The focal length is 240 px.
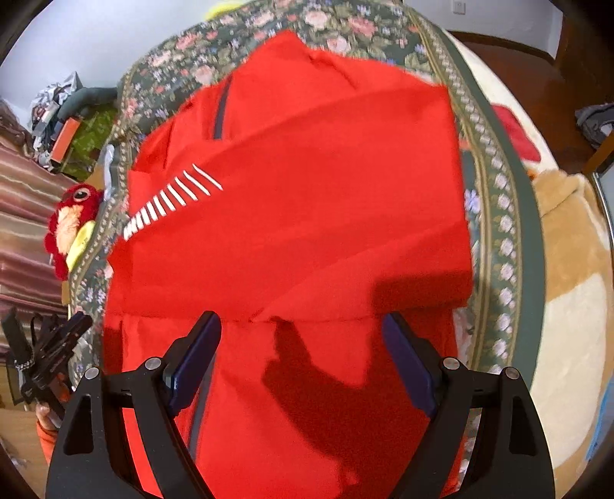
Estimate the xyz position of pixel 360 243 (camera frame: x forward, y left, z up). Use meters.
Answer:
(0.149, -0.039, 0.006)

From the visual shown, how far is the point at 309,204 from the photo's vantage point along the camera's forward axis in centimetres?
16.8

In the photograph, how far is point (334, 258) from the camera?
0.153m

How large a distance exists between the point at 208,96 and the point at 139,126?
26.1 centimetres

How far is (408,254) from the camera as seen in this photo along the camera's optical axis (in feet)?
0.445

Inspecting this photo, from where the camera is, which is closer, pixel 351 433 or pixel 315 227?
pixel 351 433

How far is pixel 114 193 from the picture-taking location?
0.424 meters

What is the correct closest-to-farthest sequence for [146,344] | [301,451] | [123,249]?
[301,451]
[146,344]
[123,249]

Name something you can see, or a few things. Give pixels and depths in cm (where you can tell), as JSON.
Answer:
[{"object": "beige plush blanket", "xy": [568, 269]}, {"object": "large red garment", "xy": [307, 192], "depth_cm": 17.1}, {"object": "floral bedspread", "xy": [495, 215], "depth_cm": 13.5}, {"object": "red plush toy", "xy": [71, 223]}, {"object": "white striped logo", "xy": [173, 200], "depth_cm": 21.5}]

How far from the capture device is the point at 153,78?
342 mm

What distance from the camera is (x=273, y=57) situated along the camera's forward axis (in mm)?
217

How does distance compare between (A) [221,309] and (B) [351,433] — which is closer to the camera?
(B) [351,433]

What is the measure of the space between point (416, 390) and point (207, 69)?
547 mm

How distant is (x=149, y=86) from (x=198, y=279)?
487 mm

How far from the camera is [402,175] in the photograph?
14.9 cm

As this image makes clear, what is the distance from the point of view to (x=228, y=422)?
0.138 meters

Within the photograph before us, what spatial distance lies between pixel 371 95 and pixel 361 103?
0.018 m

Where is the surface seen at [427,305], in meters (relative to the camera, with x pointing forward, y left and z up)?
(0.125, -0.076, -0.031)
